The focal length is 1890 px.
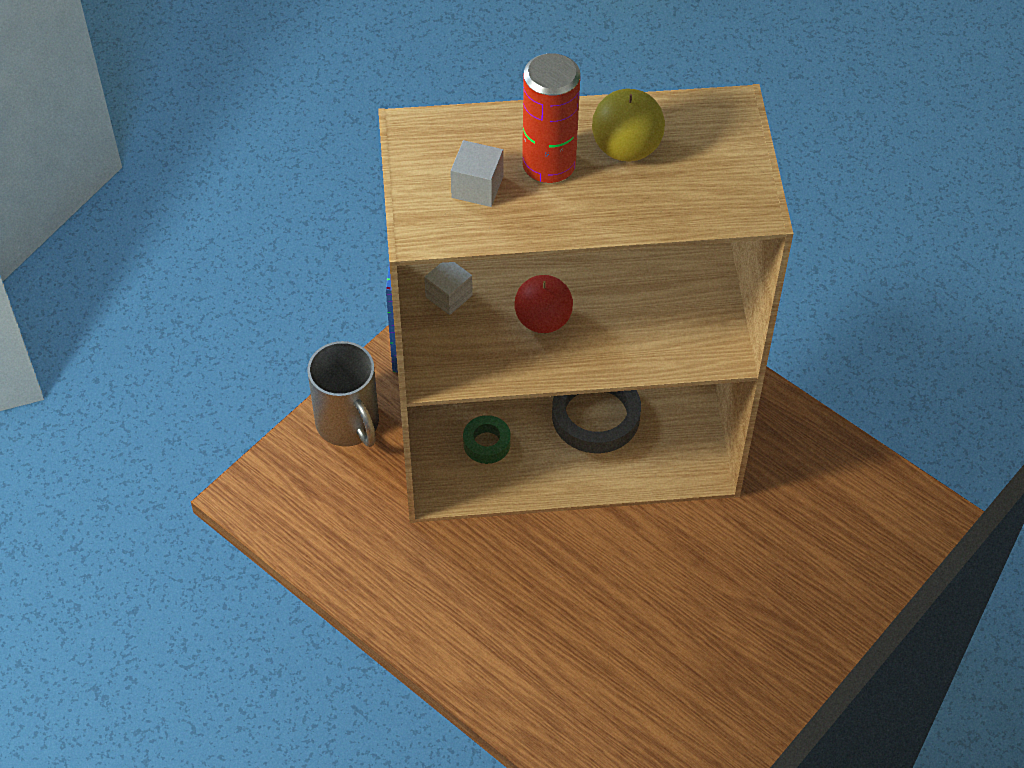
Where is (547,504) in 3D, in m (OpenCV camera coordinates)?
(0.042, 0.141, 2.217)

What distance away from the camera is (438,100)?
3.66 metres

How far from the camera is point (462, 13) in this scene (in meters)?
3.79

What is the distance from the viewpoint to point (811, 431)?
228.5 centimetres

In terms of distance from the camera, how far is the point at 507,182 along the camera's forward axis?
1860mm

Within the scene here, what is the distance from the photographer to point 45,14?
3.14 metres

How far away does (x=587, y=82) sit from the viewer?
3.69 meters

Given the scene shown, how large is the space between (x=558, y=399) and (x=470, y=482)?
0.15 m

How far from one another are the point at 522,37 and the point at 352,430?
170.1 cm

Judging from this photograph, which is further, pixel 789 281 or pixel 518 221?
pixel 789 281

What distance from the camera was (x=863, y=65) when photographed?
12.205 feet

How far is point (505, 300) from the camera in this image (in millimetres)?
2082

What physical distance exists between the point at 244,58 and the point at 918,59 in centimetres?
133.0

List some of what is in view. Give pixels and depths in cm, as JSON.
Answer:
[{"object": "cube", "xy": [477, 173], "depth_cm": 181.2}]

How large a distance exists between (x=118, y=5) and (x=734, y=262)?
2.08 m

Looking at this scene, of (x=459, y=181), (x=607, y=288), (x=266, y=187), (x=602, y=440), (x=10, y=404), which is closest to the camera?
(x=459, y=181)

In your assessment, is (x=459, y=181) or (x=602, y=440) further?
(x=602, y=440)

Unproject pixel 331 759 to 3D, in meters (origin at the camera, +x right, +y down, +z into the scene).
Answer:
(-0.276, 0.575, 2.891)
